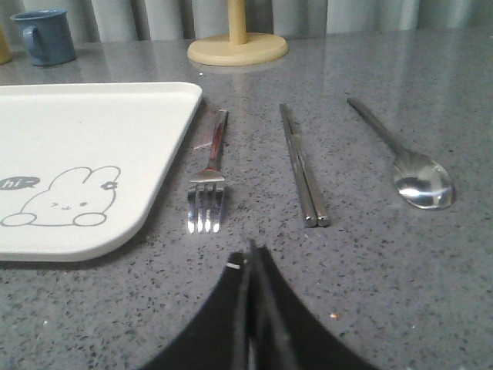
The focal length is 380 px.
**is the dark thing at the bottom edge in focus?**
No, it's blurry.

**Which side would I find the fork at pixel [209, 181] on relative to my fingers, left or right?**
Left

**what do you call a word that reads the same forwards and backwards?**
It's called a palindrome.

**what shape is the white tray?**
It looks rectangular with rounded corners.

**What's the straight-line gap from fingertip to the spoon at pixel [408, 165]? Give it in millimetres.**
195 millimetres

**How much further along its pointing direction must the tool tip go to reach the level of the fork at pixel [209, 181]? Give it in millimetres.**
132 millimetres

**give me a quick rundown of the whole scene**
A fork, a pair of chopsticks and a spoon are laid out on a speckled gray surface, to the right of a white tray with a cartoon animal drawn on it. A blue mug and a round wooden base with a post are at the back. A dark, blurry object pokes in from the bottom edge.

